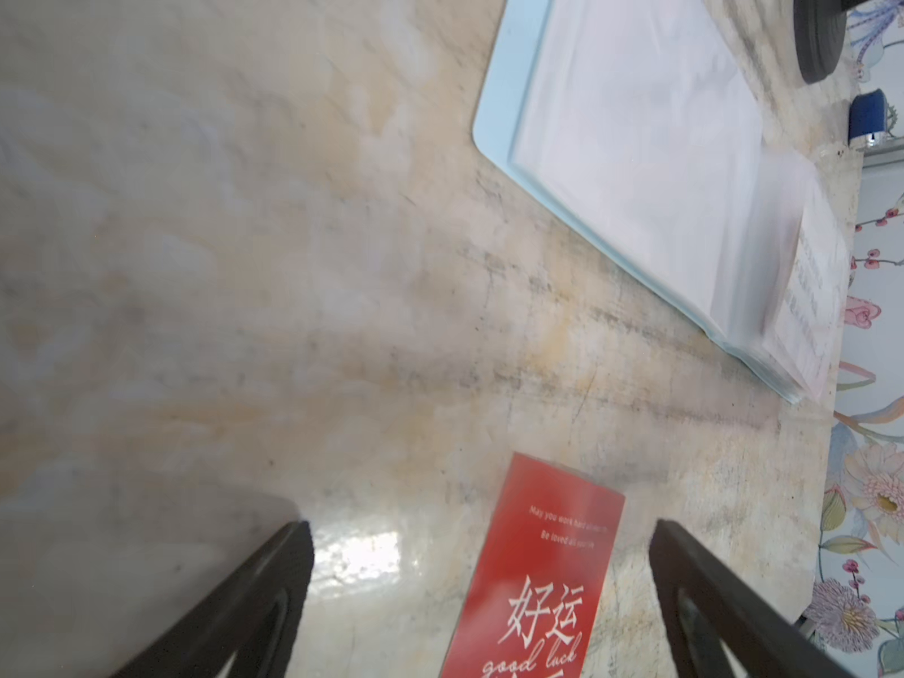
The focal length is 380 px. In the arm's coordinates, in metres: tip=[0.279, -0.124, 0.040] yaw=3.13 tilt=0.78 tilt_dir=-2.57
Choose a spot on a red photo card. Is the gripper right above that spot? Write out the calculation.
Red photo card: at (524, 629)
Spot straight below the gripper: (418, 496)
Gap right in the image ≈ 0.048 m
Gap up in the image ≈ -0.067 m
Image right, in the arm's axes = (cos(yaw), sin(yaw)) = (cos(3.13), sin(3.13)) = (-1.000, 0.012)
Image up, in the arm's axes = (-sin(yaw), cos(yaw)) = (-0.012, -1.000)
Move = gap right · image right + gap up · image up = 0.048 · (-1.000, 0.012) + (-0.067) · (-0.012, -1.000) = (-0.047, 0.068) m
Goal = tip + move = (0.279, -0.124) + (-0.047, 0.068) = (0.232, -0.056) m
Distance to move = √((-0.047)² + 0.068²) = 0.083 m
Lined up (within 0.02 m)? 0.083 ≥ 0.02, so no
